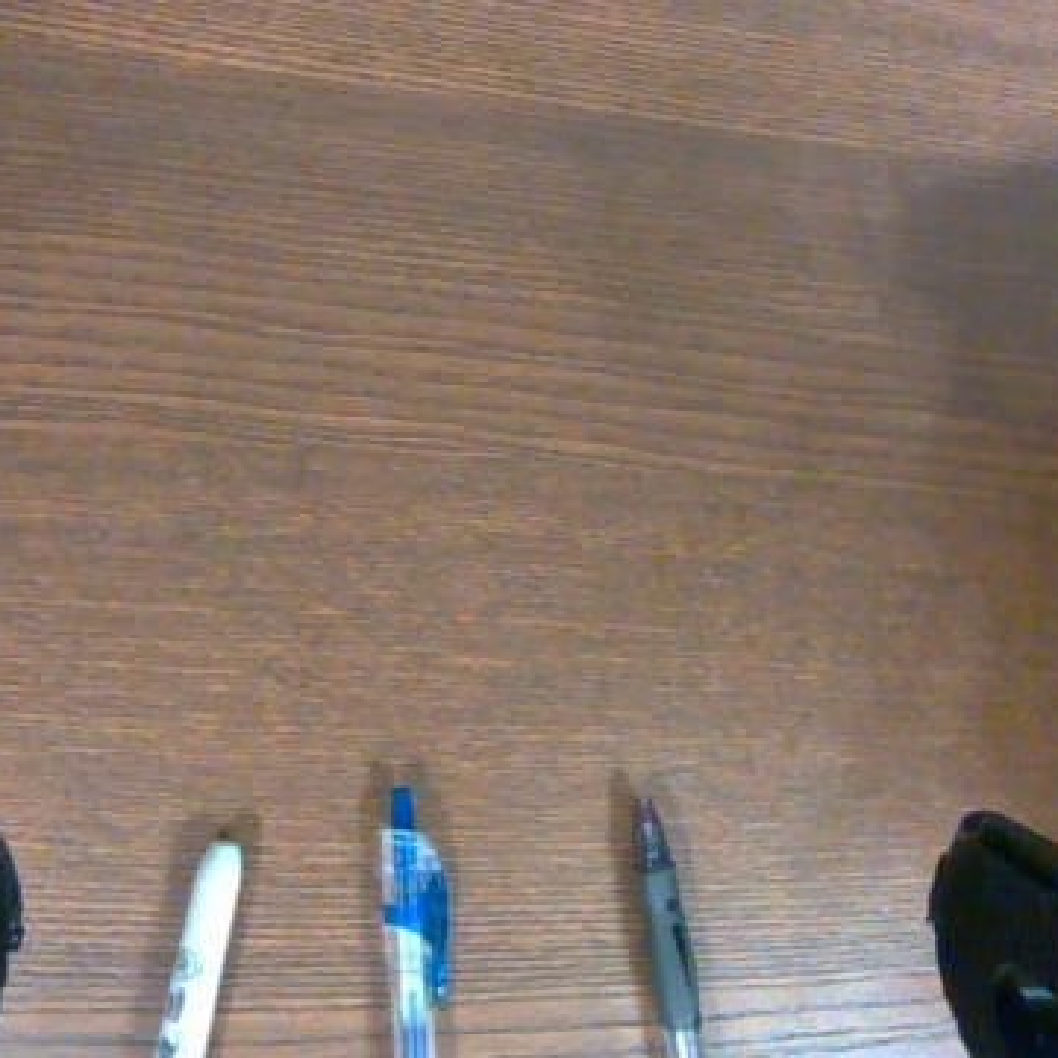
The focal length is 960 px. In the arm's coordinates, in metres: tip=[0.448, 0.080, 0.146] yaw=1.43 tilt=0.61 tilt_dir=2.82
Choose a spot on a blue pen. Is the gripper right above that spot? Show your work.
Blue pen: at (412, 865)
Spot straight below the gripper: (409, 745)
Gap right in the image: about 0.001 m
Gap up in the image: about -0.028 m
Image right, in the arm's axes = (cos(yaw), sin(yaw)) = (cos(1.43), sin(1.43)) = (0.140, 0.990)
Image up, in the arm's axes = (-sin(yaw), cos(yaw)) = (-0.990, 0.140)
Move = gap right * image right + gap up * image up = 0.001 * (0.140, 0.990) + (-0.028) * (-0.990, 0.140) = (0.028, -0.003) m
Target = tip + move = (0.448, 0.080) + (0.028, -0.003) = (0.476, 0.077) m
Length of the move = sqrt(0.028^2 + (-0.003)^2) = 0.028 m
Lined up (within 0.02 m)? 0.028 >= 0.02, so no
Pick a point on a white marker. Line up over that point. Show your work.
White marker: at (216, 880)
Spot straight below the gripper: (409, 745)
Gap right in the image: about -0.046 m
Gap up in the image: about -0.032 m
Image right, in the arm's axes = (cos(yaw), sin(yaw)) = (cos(1.43), sin(1.43)) = (0.140, 0.990)
Image up, in the arm's axes = (-sin(yaw), cos(yaw)) = (-0.990, 0.140)
Move = gap right * image right + gap up * image up = -0.046 * (0.140, 0.990) + (-0.032) * (-0.990, 0.140) = (0.025, -0.050) m
Target = tip + move = (0.448, 0.080) + (0.025, -0.050) = (0.473, 0.030) m
Length of the move = sqrt(0.025^2 + (-0.050)^2) = 0.056 m
Lined up before moving (within 0.02 m)? 0.056 >= 0.02, so no
